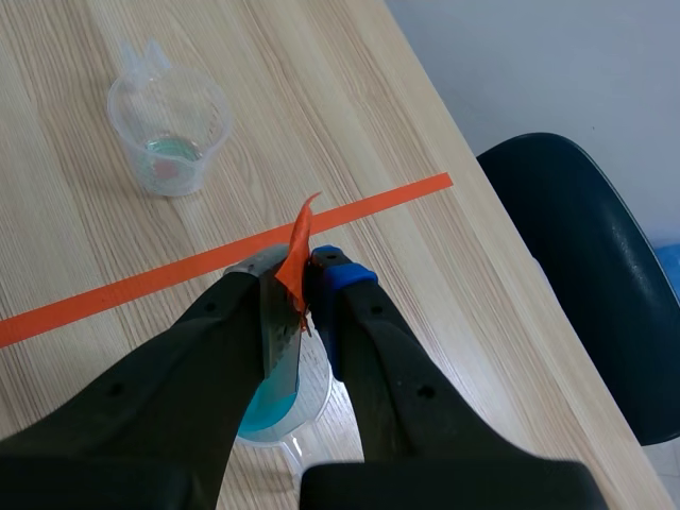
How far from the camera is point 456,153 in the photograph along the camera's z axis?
576 millimetres

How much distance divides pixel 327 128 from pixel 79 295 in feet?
1.042

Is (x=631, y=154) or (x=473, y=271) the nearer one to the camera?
(x=473, y=271)

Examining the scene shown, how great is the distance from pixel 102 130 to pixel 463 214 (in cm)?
42.1

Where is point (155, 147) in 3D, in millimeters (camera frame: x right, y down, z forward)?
(-189, -104, 408)

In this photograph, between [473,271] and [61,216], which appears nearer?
[61,216]

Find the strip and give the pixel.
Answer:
[289, 278]

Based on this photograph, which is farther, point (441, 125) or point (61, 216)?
point (441, 125)

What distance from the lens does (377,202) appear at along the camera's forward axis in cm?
49.6

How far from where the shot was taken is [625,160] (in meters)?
1.113

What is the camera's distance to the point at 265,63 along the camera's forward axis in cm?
50.1

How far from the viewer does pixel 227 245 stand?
40.4cm

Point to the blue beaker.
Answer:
[278,408]

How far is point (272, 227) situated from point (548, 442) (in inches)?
15.74

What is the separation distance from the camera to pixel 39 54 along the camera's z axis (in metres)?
0.400

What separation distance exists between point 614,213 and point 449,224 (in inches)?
9.35

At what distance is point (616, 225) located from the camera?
1.826ft

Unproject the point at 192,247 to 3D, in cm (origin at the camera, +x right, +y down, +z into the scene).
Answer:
(-14.6, -0.6, 39.3)

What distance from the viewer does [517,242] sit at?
56.6 centimetres
